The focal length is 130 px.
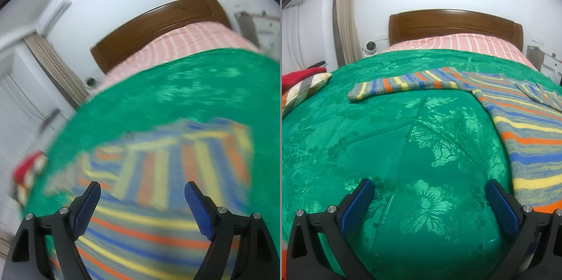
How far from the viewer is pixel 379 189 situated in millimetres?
92

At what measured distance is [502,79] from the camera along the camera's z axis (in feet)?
0.989

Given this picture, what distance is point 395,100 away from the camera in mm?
194

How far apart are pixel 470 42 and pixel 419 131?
4.626 ft

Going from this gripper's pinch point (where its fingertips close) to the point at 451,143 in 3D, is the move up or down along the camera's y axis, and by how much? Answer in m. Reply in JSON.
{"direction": "up", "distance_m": 0.034}

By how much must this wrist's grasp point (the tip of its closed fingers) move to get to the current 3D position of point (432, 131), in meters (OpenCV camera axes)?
(0.004, -0.046, 0.005)

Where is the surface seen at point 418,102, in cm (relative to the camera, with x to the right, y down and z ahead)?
(-0.5, -5.4, 18.5)

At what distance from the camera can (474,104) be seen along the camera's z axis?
0.176m

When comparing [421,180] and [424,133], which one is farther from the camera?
[424,133]

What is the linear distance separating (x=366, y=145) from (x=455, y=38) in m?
1.539

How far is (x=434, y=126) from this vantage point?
0.141 metres

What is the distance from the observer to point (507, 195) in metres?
0.068

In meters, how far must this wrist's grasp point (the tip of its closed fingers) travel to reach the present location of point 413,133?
0.047

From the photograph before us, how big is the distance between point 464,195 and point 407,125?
0.093 metres

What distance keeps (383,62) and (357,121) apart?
0.421m

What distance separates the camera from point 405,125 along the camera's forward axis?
0.145 metres

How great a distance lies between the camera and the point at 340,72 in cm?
48.1

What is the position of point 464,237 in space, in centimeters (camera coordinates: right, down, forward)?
(2.6, 6.1, 6.4)

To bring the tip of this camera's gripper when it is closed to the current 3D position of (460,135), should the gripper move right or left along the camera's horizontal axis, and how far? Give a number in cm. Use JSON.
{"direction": "right", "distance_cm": 3.2}

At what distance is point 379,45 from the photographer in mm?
1589

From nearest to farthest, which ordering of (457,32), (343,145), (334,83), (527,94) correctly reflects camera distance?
(343,145), (527,94), (334,83), (457,32)

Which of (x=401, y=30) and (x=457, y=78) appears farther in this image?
(x=401, y=30)

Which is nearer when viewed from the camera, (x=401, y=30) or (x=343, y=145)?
(x=343, y=145)

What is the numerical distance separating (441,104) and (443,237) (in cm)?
15.8

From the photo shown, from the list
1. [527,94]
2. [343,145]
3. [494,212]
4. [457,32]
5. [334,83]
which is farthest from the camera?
[457,32]

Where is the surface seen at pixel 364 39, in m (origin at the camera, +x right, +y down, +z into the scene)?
(-0.961, -1.626, 1.547)

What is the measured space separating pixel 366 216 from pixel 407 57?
0.611 m
